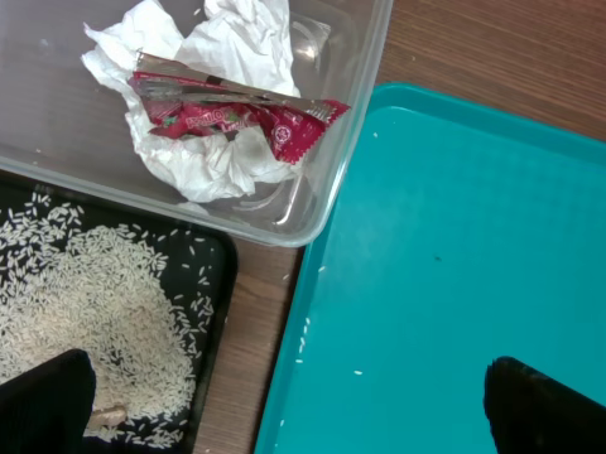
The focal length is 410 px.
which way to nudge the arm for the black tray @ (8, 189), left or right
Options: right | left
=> left
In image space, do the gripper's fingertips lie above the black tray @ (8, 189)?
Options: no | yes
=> no
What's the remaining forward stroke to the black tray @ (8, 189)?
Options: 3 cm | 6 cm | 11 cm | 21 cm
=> 21 cm
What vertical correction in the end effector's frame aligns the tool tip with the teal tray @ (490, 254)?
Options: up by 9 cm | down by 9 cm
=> down by 9 cm
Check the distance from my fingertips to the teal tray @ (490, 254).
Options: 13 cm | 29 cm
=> 29 cm
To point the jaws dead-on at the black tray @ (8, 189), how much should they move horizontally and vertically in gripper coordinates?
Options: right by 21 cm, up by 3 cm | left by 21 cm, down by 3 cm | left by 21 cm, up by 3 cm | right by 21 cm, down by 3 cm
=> left by 21 cm, down by 3 cm
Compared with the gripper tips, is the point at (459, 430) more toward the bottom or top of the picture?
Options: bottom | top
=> bottom
